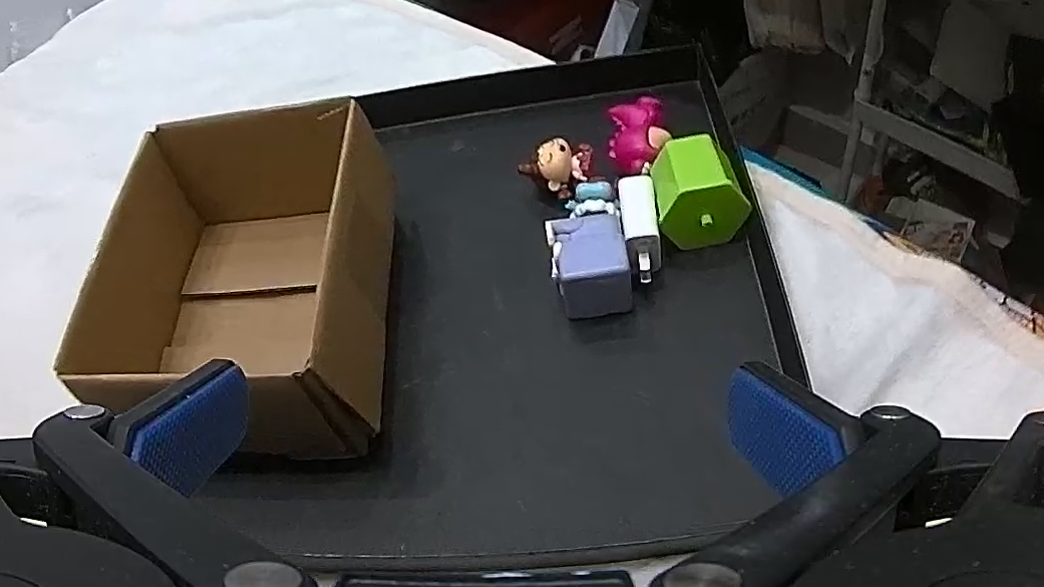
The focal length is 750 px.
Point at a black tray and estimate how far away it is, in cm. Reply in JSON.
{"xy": [539, 435], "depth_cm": 36.7}
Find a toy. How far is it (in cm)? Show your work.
Pixel: (705, 209)
Edge pixels: (691, 135), (710, 245)
Size in pixels = √((710 - 691)² + (245 - 135)²) = 112 px
Actual size ≈ 6.5 cm
Distance = focal length × actual size / size in pixels = 750 × 6.5 / 112 = 43.5 cm
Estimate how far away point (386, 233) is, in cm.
43.8
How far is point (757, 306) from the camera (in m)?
0.392
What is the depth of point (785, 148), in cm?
103.2
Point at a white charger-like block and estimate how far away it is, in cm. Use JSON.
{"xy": [639, 205], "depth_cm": 41.7}
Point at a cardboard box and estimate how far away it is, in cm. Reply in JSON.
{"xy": [249, 227], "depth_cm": 50.4}
